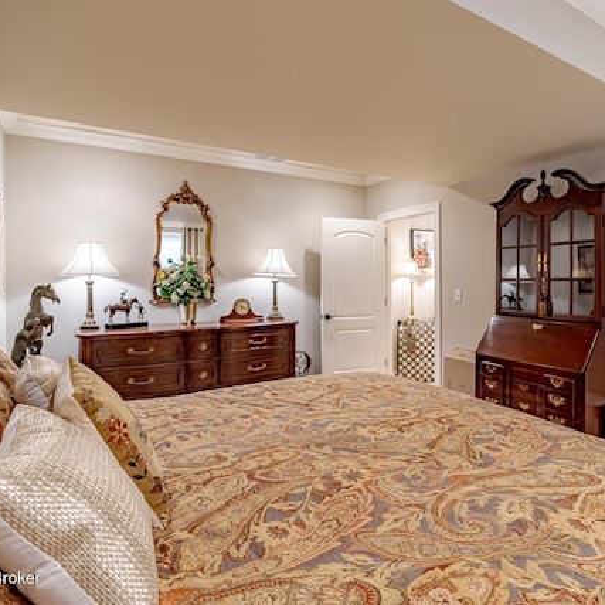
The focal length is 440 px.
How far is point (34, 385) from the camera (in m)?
1.181
